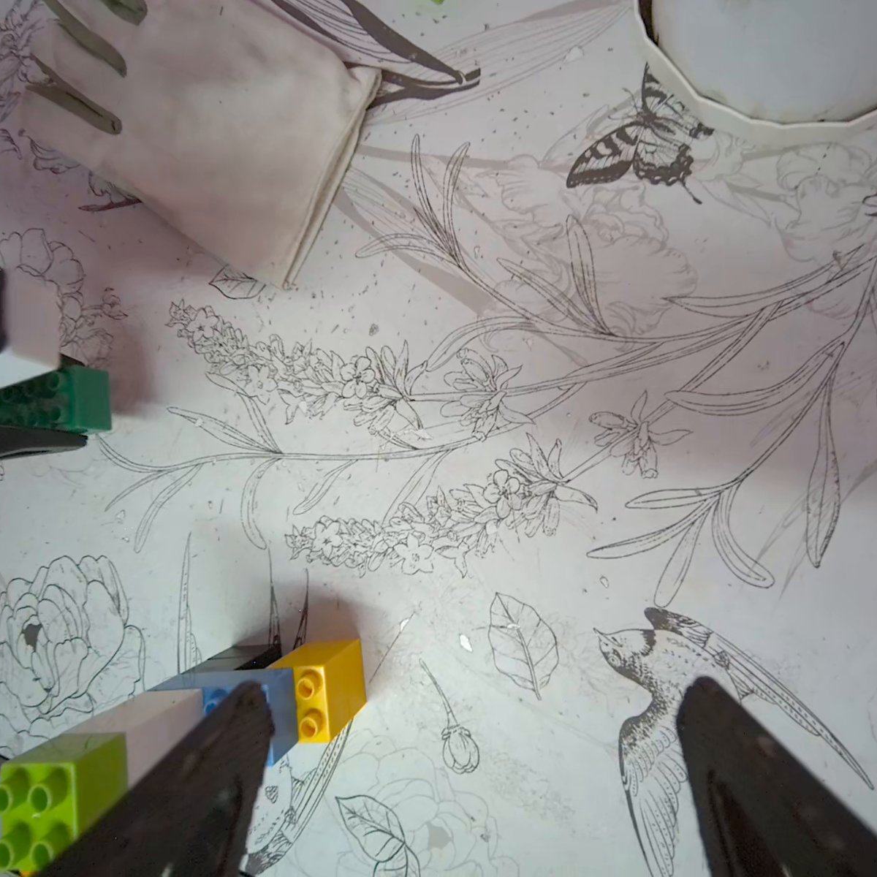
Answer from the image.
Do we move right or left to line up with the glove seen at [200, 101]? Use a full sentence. In the photo, the glove seen at [200, 101] is found to the left of the gripper.
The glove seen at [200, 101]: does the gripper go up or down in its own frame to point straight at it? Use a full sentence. For pointing at the glove seen at [200, 101], the required vertical shift in gripper coordinates is up.
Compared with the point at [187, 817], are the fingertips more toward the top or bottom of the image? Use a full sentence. The fingertips are nearer the top of the image than the point at [187, 817].
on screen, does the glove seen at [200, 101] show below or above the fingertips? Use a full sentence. In the image, the glove seen at [200, 101] is above the fingertips.
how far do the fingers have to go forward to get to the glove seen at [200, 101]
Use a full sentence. The approach depth from the fingertips to the glove seen at [200, 101] is about 11.4 inches.
